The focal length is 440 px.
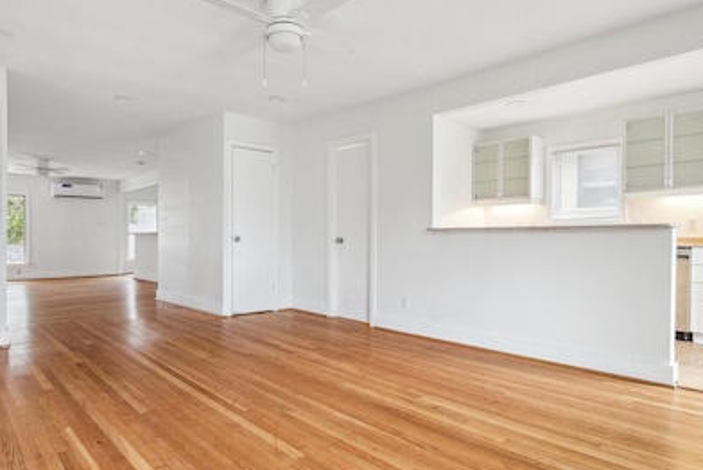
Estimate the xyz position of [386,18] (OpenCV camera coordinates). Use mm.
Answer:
(215, -1523, 3185)

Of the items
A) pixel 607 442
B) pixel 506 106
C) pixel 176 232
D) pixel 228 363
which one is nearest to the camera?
pixel 607 442

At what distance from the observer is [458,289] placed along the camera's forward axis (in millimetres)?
4441

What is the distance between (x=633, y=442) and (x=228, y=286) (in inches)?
168

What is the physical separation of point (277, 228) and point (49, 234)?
747 cm

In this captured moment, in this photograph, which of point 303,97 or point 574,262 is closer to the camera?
point 574,262

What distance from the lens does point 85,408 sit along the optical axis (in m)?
2.38

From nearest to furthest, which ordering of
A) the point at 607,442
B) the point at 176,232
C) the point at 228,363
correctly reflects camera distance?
the point at 607,442 < the point at 228,363 < the point at 176,232

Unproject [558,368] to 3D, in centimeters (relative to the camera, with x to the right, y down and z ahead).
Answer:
(159, 106, 366)

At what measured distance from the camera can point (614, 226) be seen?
3.61 metres

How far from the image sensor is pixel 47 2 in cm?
268

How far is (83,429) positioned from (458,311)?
11.0 ft

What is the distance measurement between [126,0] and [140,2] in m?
0.09

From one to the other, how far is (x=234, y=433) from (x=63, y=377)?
64.0 inches

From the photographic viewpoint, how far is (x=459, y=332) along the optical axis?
4.39 m

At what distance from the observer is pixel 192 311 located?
18.5 feet

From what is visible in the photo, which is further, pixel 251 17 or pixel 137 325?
pixel 137 325

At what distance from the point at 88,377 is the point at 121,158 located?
644 centimetres

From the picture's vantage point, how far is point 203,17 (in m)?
2.97

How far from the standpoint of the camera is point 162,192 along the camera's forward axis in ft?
21.1

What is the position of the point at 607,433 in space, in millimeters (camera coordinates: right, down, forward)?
(1309, 1044, 2452)

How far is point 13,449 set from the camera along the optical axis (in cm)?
187

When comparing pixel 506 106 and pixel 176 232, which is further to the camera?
pixel 176 232
